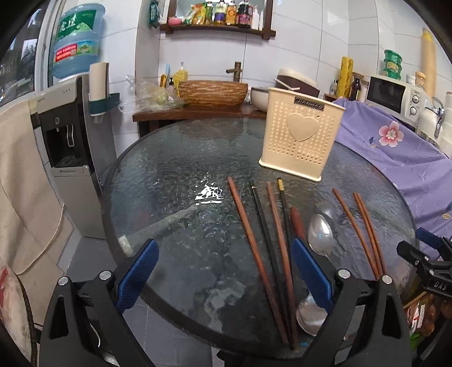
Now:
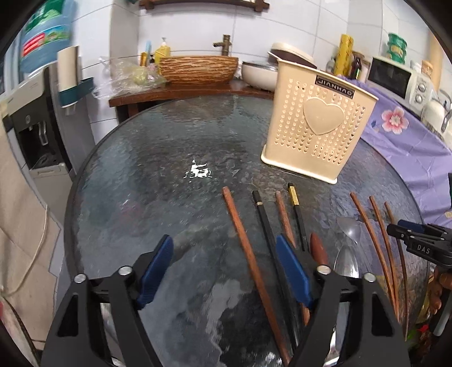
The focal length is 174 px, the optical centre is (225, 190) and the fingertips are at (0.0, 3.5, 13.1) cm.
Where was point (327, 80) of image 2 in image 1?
[303, 99]
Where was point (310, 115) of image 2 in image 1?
[292, 127]
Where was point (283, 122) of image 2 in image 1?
[273, 133]
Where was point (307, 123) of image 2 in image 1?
[290, 132]
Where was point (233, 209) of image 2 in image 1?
[235, 195]
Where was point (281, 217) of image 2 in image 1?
[270, 198]
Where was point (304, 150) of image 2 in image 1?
[290, 154]
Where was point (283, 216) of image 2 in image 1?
[271, 198]
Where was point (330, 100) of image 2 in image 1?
[307, 114]
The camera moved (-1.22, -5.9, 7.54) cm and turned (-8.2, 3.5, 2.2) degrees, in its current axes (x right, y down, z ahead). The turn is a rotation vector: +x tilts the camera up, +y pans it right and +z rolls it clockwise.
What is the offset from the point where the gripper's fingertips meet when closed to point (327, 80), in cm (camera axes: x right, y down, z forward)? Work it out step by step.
In image 1: (303, 99)
Lens distortion: too large to triangulate
Depth ≈ 14.9 cm
Right of the camera ≈ 12.1 cm
Down from the camera ≈ -13.0 cm
Offset = (right, down, depth) - fingertips = (12.1, -13.0, 14.9) - (0.0, 3.5, 13.1) = (12.1, -16.5, 1.8) cm
If I closed now, would that point be between the fingertips? no
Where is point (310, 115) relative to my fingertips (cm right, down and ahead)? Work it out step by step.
In image 1: (292, 127)
Lens distortion: too large to triangulate
Depth ≈ 18.9 cm
Right of the camera ≈ 10.9 cm
Down from the camera ≈ -9.5 cm
Offset = (right, down, depth) - fingertips = (10.9, -9.5, 18.9) - (0.0, 3.5, 13.1) = (10.9, -13.0, 5.8) cm
If I closed now, would that point be between the fingertips? no
